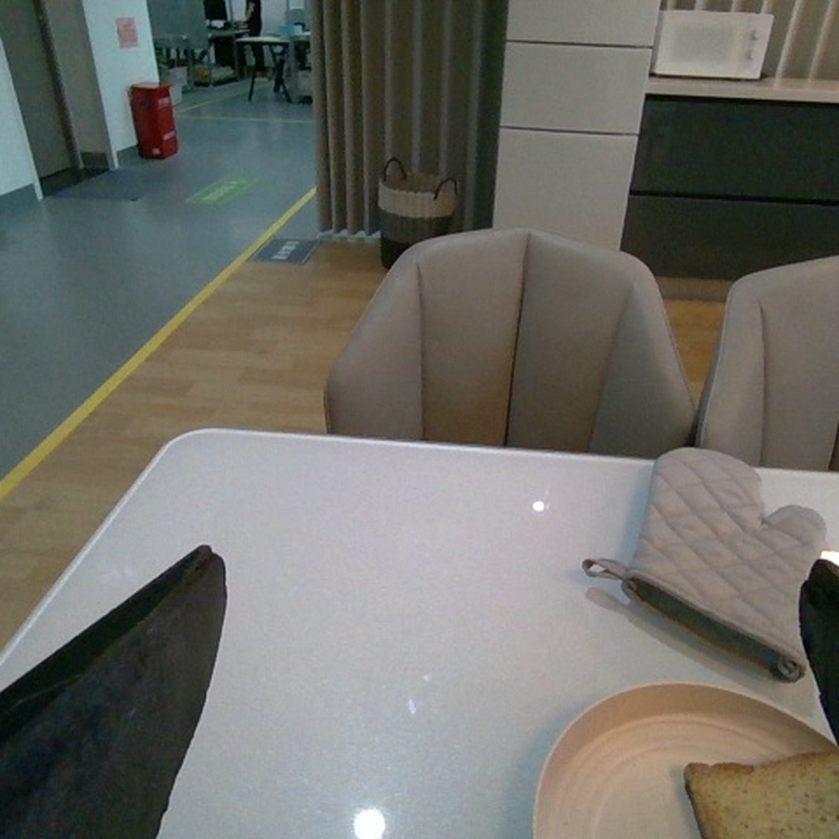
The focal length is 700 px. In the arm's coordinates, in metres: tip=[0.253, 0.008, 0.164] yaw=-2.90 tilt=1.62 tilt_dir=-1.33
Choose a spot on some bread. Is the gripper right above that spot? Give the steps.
Bread: at (801, 796)
Spot straight below the gripper: below the image
Gap right in the image ≈ 0.206 m
Gap up in the image ≈ 0.177 m
Image right, in the arm's axes = (cos(yaw), sin(yaw)) = (cos(-2.90), sin(-2.90)) = (-0.971, -0.239)
Image up, in the arm's axes = (-sin(yaw), cos(yaw)) = (0.239, -0.971)
Move = gap right × image right + gap up × image up = 0.206 × (-0.971, -0.239) + 0.177 × (0.239, -0.971) = (-0.158, -0.221) m
Target = tip + move = (0.253, 0.008) + (-0.158, -0.221) = (0.095, -0.213) m
Distance to move = √((-0.158)² + (-0.221)²) = 0.272 m
Lined up (within 0.02 m)? 0.272 ≥ 0.02, so no
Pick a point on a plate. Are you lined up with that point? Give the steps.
Plate: at (610, 782)
Spot straight below the gripper: below the image
Gap right in the image ≈ 0.106 m
Gap up in the image ≈ 0.205 m
Image right, in the arm's axes = (cos(yaw), sin(yaw)) = (cos(-2.90), sin(-2.90)) = (-0.971, -0.239)
Image up, in the arm's axes = (-sin(yaw), cos(yaw)) = (0.239, -0.971)
Move = gap right × image right + gap up × image up = 0.106 × (-0.971, -0.239) + 0.205 × (0.239, -0.971) = (-0.054, -0.224) m
Target = tip + move = (0.253, 0.008) + (-0.054, -0.224) = (0.199, -0.216) m
Distance to move = √((-0.054)² + (-0.224)²) = 0.230 m
Lined up (within 0.02 m)? 0.230 ≥ 0.02, so no
